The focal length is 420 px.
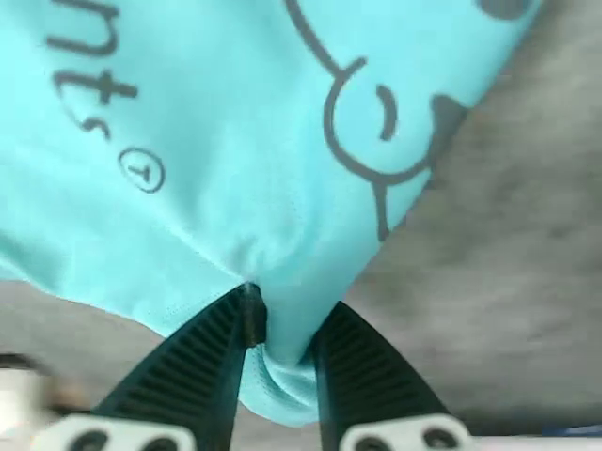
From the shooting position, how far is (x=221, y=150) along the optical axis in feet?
0.422

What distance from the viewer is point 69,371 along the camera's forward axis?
222mm

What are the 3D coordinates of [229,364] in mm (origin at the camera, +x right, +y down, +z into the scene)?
(-19, 32, 97)

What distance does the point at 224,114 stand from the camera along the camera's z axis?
12.3 centimetres

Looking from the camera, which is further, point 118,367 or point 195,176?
point 118,367

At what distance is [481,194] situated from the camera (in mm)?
131

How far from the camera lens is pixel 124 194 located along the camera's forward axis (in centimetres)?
14.5

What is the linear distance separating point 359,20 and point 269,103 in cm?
3.2

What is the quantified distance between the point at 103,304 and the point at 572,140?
0.568 ft

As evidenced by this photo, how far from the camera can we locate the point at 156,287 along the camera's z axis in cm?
16.2

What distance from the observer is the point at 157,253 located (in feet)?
0.508

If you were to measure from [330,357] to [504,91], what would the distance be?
83 millimetres

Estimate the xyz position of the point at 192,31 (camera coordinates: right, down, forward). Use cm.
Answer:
(-3.1, -5.1, 11.2)

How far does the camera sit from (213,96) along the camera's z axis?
0.120 m

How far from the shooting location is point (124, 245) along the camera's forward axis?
15.7cm

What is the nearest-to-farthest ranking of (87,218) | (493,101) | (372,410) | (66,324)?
(372,410)
(493,101)
(87,218)
(66,324)

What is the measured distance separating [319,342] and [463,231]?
0.211ft

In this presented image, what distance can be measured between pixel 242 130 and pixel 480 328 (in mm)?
114

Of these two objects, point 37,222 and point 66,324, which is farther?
point 66,324

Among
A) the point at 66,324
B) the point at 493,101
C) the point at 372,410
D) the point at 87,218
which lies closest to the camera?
the point at 372,410

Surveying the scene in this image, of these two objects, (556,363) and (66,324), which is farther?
(66,324)

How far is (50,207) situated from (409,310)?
5.44 inches

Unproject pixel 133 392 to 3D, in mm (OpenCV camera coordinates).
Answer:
(-35, 33, 84)
